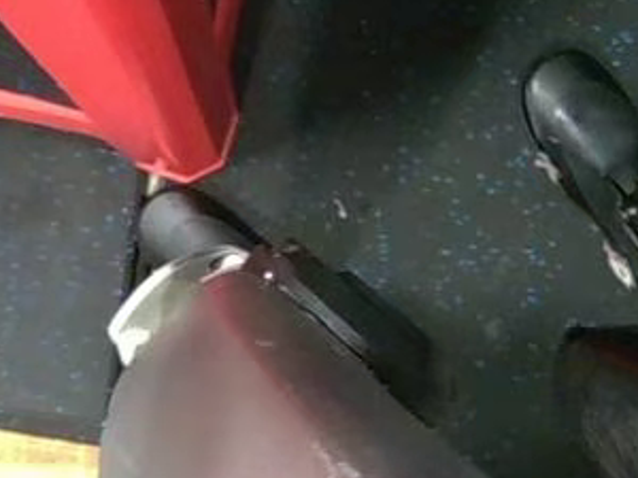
<question>What is the range offset of the point at 541,200 behind the point at 600,406?
(1) 1132 mm
(2) 2214 mm
(3) 579 mm</question>
<answer>(3) 579 mm</answer>
<question>Determine whether the point at 437,192 or the point at 211,147 is closer to the camera.
(1) the point at 437,192
(2) the point at 211,147</question>
<answer>(2) the point at 211,147</answer>
<question>depth from camera for the point at 605,175
(1) 391 mm
(2) 630 mm</question>
<answer>(2) 630 mm</answer>
